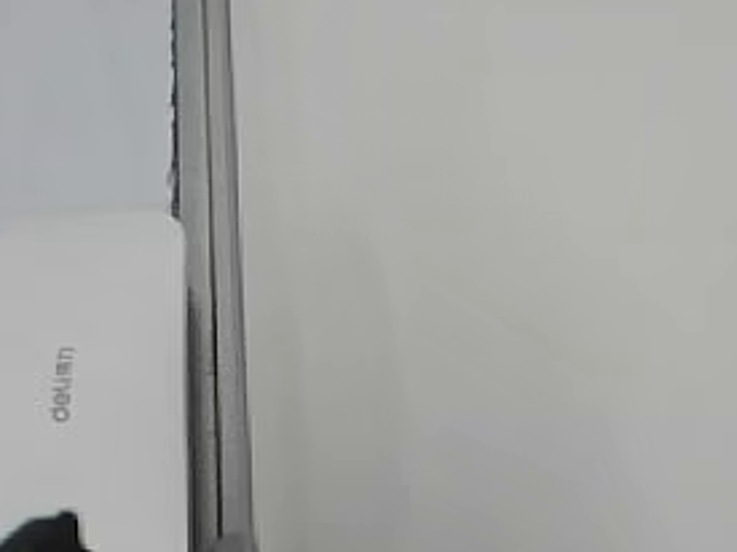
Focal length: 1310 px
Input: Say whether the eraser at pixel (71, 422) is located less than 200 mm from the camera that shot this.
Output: no
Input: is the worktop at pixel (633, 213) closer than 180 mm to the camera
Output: no
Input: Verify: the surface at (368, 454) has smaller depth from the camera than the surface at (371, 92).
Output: yes
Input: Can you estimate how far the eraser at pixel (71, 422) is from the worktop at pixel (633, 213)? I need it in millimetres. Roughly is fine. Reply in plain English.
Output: It's about 197 mm.
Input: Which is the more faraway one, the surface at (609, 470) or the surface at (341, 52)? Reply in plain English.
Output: the surface at (341, 52)
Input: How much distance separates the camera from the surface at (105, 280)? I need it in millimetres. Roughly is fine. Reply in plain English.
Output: I'd say 363 mm.
